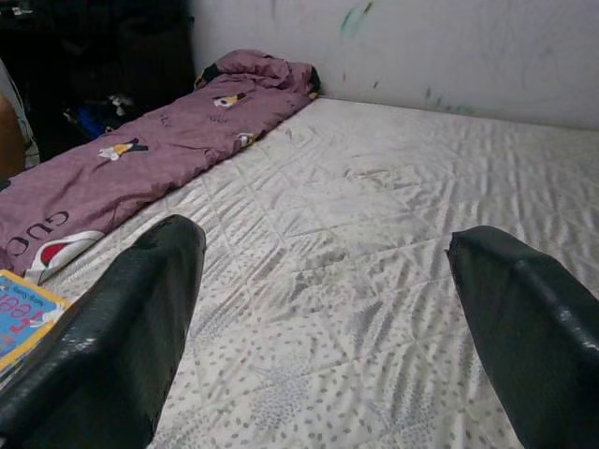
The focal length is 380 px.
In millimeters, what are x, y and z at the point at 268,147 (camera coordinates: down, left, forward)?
(-200, 83, 1031)

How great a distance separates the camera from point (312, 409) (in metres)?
0.436

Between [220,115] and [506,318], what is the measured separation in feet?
3.875

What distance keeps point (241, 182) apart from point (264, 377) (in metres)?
0.503

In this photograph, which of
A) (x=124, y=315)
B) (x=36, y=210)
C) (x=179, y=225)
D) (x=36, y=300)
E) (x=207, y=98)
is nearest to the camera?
(x=124, y=315)

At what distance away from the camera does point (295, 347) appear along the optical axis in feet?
1.662

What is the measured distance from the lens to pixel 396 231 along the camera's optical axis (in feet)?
2.332

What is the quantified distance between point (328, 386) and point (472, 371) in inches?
7.13

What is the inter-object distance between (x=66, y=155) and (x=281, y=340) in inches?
32.19

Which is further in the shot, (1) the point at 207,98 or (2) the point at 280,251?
(1) the point at 207,98

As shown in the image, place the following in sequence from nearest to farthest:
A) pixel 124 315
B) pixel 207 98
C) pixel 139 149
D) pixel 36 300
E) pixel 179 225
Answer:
pixel 124 315
pixel 179 225
pixel 36 300
pixel 139 149
pixel 207 98

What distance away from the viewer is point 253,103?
4.066 ft

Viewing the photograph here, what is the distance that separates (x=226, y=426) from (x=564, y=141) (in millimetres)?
1082

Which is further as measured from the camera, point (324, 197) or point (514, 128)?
point (514, 128)

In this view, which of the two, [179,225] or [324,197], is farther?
[324,197]

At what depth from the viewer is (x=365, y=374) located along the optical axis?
1.547 ft

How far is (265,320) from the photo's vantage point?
0.546 m

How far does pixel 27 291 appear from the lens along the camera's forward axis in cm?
59.0

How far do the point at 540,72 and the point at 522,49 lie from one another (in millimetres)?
84

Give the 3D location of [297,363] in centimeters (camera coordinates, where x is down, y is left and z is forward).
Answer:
(18.2, 0.2, 48.6)

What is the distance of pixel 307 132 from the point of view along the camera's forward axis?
1108 mm

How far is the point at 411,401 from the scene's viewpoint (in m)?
0.441

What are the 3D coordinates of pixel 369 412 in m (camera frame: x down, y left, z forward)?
(0.218, -0.080, 0.433)
